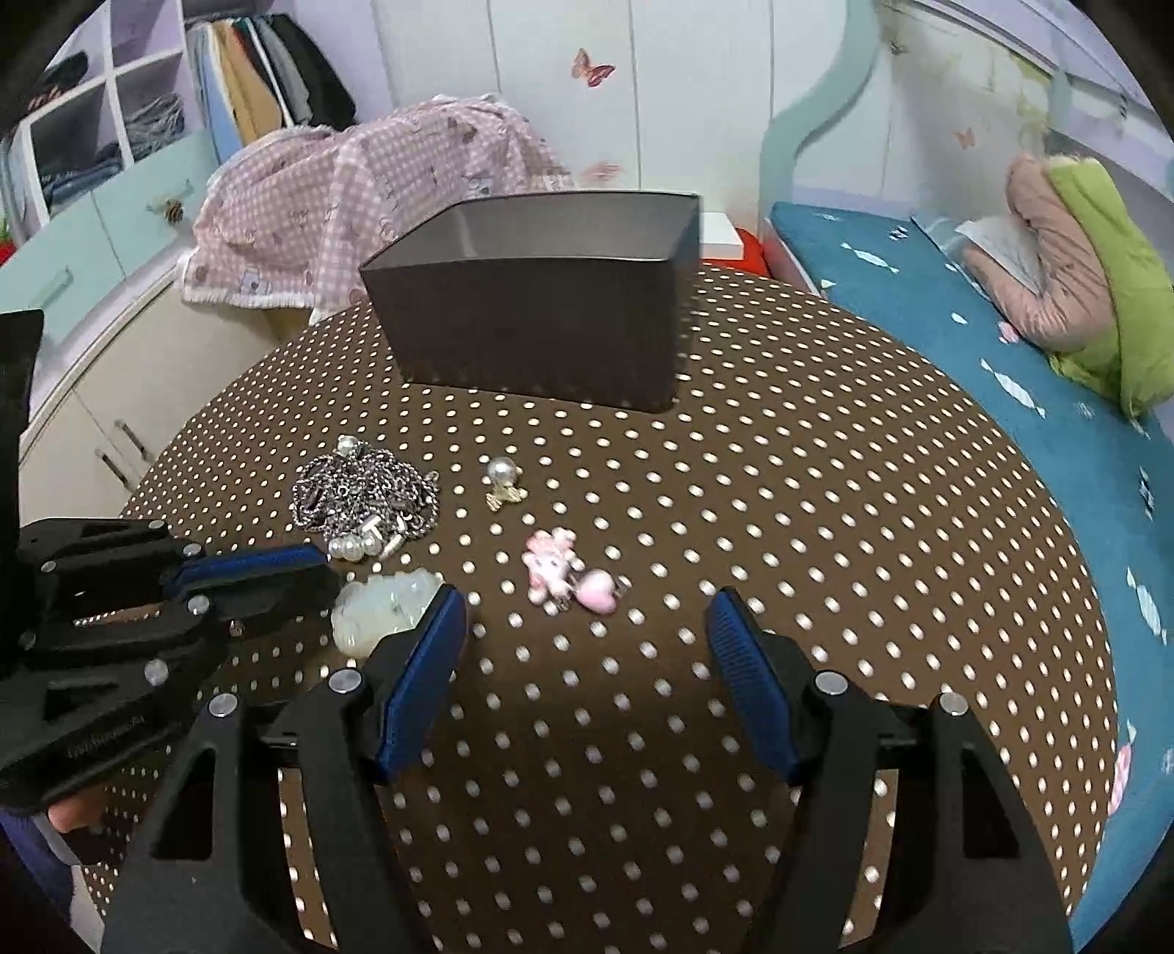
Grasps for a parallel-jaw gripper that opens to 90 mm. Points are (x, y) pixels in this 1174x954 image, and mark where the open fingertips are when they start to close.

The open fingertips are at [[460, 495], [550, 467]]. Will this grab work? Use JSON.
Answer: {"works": true}

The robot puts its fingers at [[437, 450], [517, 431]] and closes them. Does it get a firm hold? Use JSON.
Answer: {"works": false, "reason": "misses"}

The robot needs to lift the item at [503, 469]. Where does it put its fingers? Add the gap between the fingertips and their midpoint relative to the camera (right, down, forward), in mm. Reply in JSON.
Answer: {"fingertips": [[464, 497], [546, 469]], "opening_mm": 32, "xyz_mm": [-30, 2, 167]}

